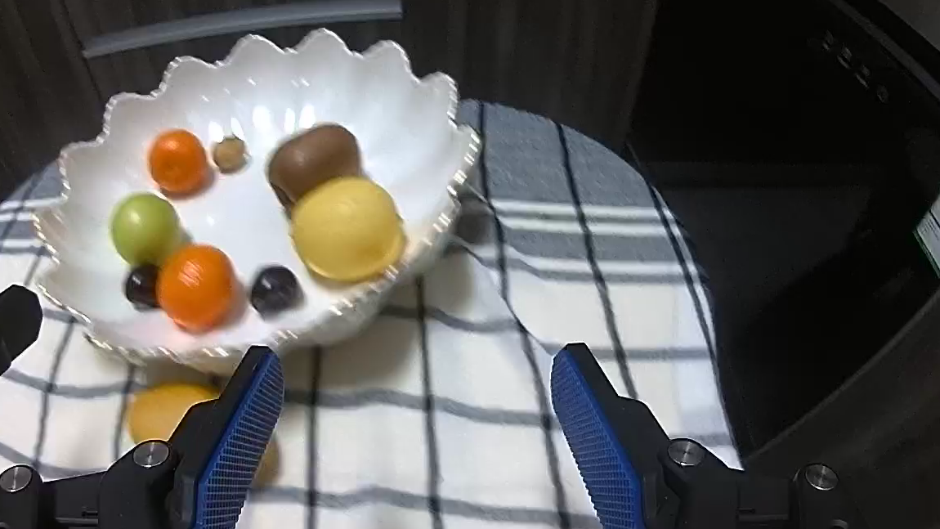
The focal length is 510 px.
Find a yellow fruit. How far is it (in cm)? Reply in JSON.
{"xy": [347, 230], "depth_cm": 25.8}
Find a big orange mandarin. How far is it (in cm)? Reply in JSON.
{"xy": [197, 282], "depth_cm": 25.0}
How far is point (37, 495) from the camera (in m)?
0.056
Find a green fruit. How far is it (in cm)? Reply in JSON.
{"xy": [143, 226], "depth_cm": 27.2}
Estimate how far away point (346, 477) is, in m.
0.219
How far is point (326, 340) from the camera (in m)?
0.234
